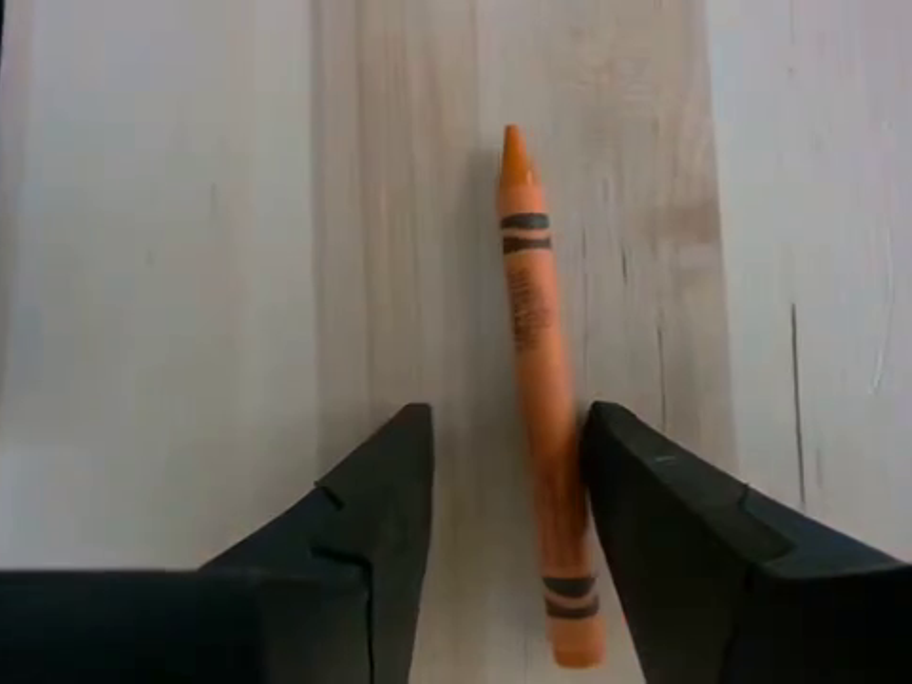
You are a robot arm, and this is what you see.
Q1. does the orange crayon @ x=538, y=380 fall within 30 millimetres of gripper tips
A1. yes

